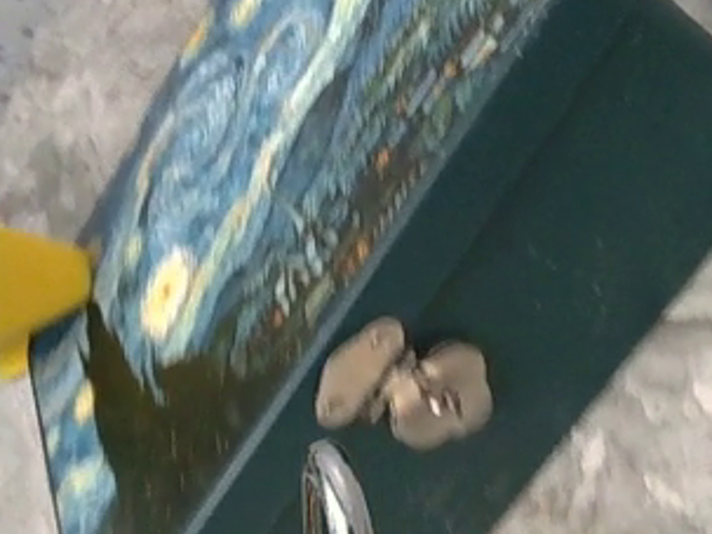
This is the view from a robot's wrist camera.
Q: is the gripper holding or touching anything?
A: the yellow part at the left edge looks right up against the painted surface, but it's not clear that anything is being held.
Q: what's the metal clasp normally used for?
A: keeping something fastened shut
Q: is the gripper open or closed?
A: can't tell from this view
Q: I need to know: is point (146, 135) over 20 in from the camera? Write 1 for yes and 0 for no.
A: 0
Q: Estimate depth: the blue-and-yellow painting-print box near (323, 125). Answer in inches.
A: 7.3
